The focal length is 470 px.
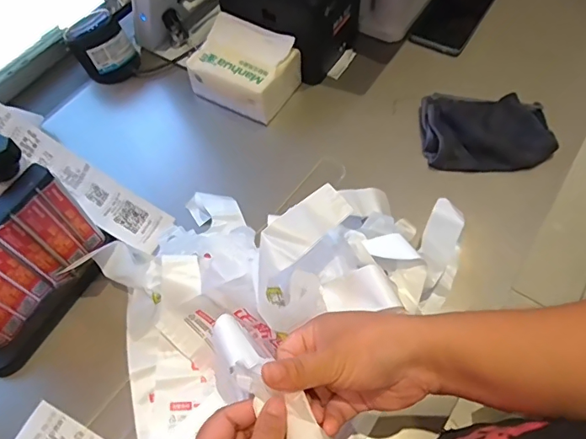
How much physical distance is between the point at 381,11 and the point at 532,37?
0.479 m

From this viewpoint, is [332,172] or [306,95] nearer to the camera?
[332,172]

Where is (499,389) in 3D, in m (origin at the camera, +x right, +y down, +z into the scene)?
(0.127, 0.105, 0.294)

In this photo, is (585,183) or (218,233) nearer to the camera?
(218,233)

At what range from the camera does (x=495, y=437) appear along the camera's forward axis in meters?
0.285

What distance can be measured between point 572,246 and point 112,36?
4.339ft

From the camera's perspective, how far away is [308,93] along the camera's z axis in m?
0.646

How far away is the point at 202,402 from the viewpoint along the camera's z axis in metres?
0.438

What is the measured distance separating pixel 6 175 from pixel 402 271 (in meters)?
0.367

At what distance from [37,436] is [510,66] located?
3.426 ft

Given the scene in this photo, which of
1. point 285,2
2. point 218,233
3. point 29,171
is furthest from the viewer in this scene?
point 285,2

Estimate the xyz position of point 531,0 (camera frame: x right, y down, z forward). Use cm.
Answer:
(44.9, -41.2, 90.0)

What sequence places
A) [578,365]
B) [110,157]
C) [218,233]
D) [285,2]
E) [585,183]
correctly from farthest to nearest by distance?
[585,183] → [110,157] → [285,2] → [218,233] → [578,365]

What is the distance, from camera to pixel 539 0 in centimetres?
90.0

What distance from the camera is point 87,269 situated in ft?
1.625

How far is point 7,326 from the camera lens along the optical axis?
45.1 cm

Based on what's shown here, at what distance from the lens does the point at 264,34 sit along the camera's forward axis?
23.39 inches

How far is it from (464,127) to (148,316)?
0.401 m

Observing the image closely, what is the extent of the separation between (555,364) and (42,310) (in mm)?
459

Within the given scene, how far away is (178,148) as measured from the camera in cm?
76.4

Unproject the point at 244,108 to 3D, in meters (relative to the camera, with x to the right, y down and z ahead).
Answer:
(-0.062, -0.141, 0.600)

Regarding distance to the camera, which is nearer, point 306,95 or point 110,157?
point 306,95

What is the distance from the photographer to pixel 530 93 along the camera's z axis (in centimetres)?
105.4
